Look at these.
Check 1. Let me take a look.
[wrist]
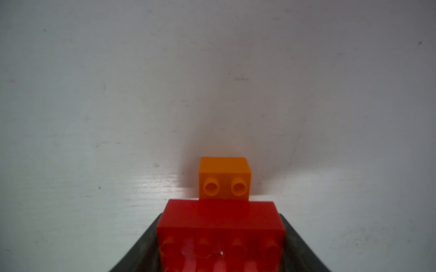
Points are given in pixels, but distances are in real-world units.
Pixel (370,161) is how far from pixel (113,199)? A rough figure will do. Around 19 cm
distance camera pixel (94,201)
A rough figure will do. Around 11 cm
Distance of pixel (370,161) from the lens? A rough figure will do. Around 11 cm
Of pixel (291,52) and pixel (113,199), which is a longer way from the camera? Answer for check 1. Pixel (113,199)
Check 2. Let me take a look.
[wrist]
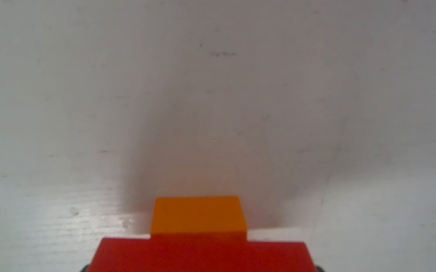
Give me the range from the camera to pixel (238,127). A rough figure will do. Around 11 cm
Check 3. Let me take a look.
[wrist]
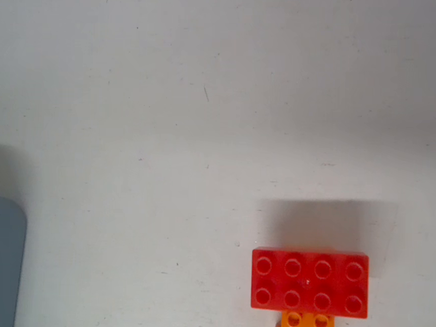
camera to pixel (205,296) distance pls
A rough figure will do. Around 23 cm
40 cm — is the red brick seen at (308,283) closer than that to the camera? Yes
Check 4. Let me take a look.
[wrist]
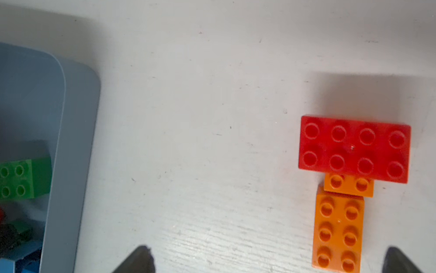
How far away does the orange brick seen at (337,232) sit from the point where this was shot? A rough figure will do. Around 20 cm
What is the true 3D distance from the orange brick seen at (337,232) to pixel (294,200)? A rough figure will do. Around 4 cm
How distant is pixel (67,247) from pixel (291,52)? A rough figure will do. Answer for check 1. Around 21 cm
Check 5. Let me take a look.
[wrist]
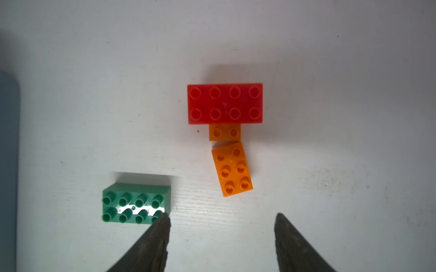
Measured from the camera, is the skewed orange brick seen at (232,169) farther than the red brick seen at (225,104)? Yes
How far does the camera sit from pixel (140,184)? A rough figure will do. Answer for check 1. Around 11 cm
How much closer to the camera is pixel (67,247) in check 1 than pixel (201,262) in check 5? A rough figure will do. 6 cm
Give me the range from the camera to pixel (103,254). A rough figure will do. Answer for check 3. Around 25 cm
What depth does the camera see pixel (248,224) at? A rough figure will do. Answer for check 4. Around 24 cm
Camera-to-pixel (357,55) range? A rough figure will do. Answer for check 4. Around 19 cm
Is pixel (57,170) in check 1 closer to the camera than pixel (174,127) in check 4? Yes
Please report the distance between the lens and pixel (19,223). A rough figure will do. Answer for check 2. Around 11 cm
